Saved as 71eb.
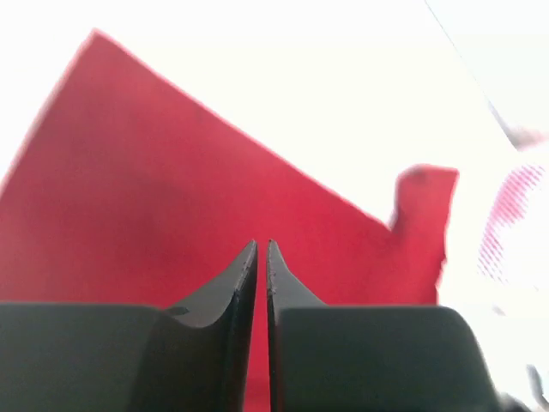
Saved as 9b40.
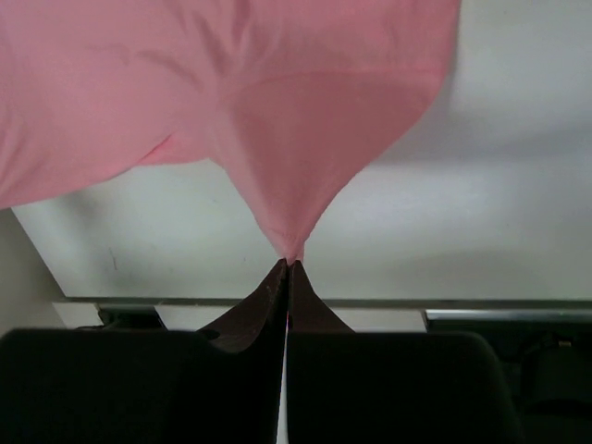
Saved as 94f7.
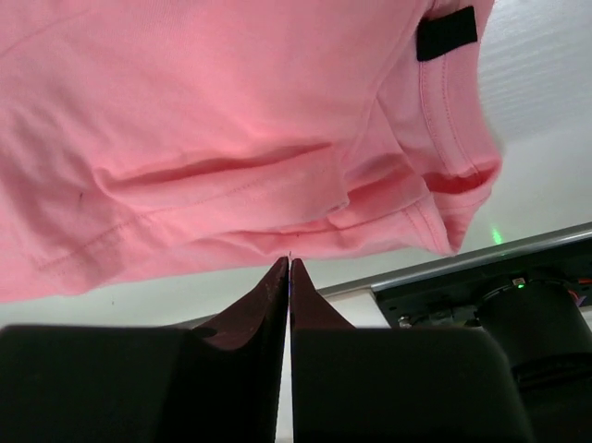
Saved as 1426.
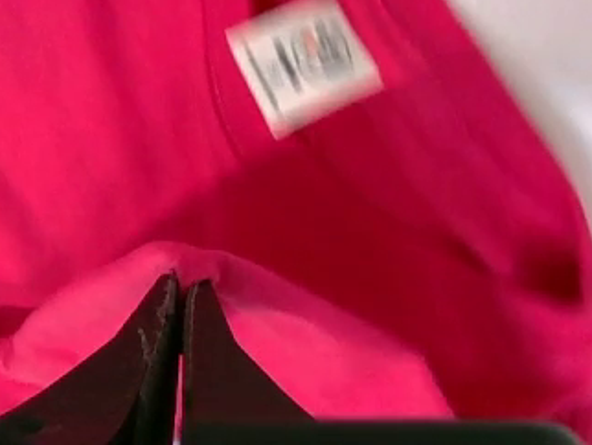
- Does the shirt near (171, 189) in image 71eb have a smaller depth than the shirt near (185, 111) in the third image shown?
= No
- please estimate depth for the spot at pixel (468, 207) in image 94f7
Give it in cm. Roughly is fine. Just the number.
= 19
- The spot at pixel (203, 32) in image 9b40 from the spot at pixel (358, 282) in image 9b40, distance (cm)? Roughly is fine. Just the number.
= 26
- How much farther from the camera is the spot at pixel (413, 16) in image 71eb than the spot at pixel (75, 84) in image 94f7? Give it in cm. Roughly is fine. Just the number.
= 25
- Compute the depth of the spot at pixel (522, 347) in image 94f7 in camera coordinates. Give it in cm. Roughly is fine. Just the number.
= 23
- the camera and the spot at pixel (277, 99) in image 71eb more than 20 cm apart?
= Yes
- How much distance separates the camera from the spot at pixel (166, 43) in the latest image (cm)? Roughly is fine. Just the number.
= 23
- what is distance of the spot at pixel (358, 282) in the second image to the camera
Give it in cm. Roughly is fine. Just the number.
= 35
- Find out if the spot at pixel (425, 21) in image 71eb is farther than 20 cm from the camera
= Yes
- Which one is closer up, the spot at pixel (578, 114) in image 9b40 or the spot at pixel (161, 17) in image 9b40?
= spot at pixel (578, 114) in image 9b40
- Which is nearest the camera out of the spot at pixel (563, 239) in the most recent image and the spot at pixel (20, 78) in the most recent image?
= spot at pixel (563, 239) in the most recent image
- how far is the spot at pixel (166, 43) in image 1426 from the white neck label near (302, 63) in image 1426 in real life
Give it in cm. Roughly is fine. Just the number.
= 5
